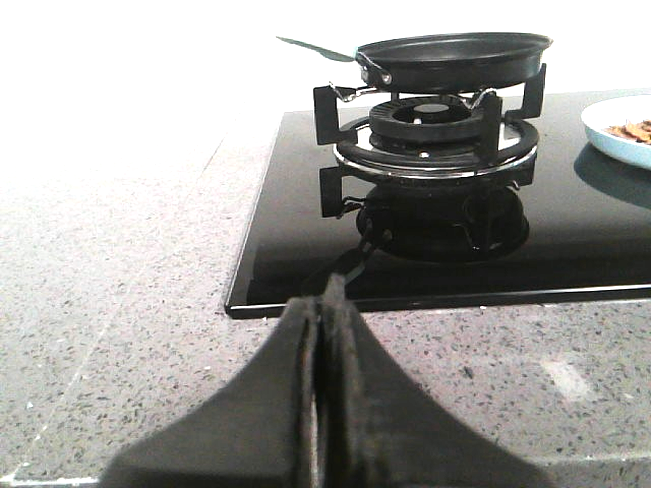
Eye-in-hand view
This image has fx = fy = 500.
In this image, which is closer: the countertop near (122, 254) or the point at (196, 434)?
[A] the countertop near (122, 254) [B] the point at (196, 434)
[B] the point at (196, 434)

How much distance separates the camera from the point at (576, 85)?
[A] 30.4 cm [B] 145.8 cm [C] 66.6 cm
[C] 66.6 cm

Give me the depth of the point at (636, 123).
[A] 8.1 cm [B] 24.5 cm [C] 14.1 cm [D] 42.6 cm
[D] 42.6 cm

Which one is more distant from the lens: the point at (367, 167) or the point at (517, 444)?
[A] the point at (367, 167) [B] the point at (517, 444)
[A] the point at (367, 167)

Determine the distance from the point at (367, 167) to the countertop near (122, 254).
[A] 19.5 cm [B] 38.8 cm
[A] 19.5 cm

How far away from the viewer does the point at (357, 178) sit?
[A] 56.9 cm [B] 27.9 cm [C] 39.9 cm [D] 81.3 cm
[C] 39.9 cm

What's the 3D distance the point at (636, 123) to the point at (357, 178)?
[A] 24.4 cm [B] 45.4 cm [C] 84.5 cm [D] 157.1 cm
[A] 24.4 cm

